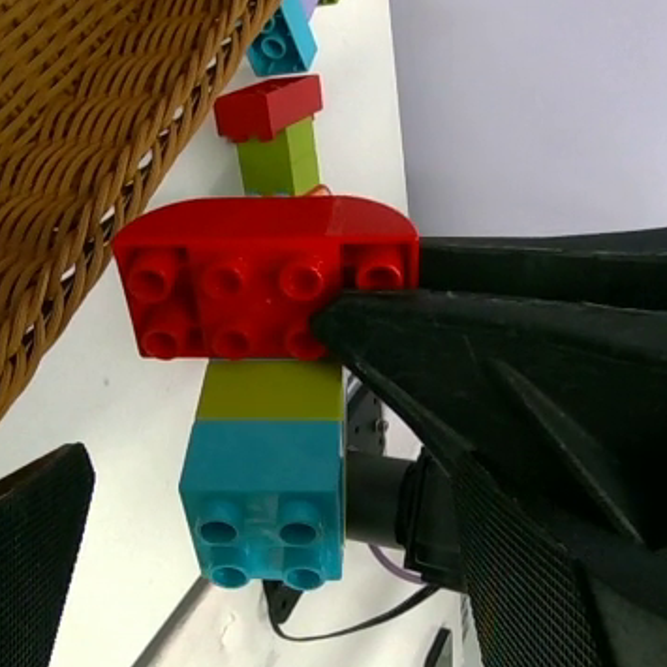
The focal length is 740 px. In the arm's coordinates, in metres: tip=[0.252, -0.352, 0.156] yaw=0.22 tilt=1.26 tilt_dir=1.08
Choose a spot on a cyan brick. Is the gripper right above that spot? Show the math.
Cyan brick: at (262, 500)
Spot straight below the gripper: (242, 457)
Offset right in the picture ~ -0.008 m, after correcting for the viewing angle (in raw pixels, the point is right of the landing spot)
Offset up in the picture ~ -0.006 m
Picture right, in the arm's axes = (cos(yaw), sin(yaw)) = (cos(0.22), sin(0.22)) = (0.976, 0.218)
Picture up, in the arm's axes = (-sin(yaw), cos(yaw)) = (-0.218, 0.976)
Move = offset right * picture right + offset up * picture up = -0.008 * (0.976, 0.218) + (-0.006) * (-0.218, 0.976) = (-0.006, -0.008) m
New position = tip + move = (0.252, -0.352) + (-0.006, -0.008) = (0.246, -0.360) m
Length of the move = sqrt((-0.006)**2 + (-0.008)**2) = 0.010 m
Lined up (within 0.02 m)? 0.010 < 0.02, so yes
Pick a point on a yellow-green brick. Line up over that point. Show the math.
Yellow-green brick: at (267, 391)
Spot straight below the gripper: (242, 457)
Offset right in the picture ~ 0.010 m
Offset up in the picture ~ 0.012 m
Picture right, in the arm's axes = (cos(yaw), sin(yaw)) = (cos(0.22), sin(0.22)) = (0.976, 0.218)
Picture up, in the arm's axes = (-sin(yaw), cos(yaw)) = (-0.218, 0.976)
Move = offset right * picture right + offset up * picture up = 0.010 * (0.976, 0.218) + 0.012 * (-0.218, 0.976) = (0.007, 0.014) m
New position = tip + move = (0.252, -0.352) + (0.007, 0.014) = (0.259, -0.338) m
Length of the move = sqrt(0.007**2 + 0.014**2) = 0.016 m
Lined up already (within 0.02 m)? 0.016 < 0.02, so yes
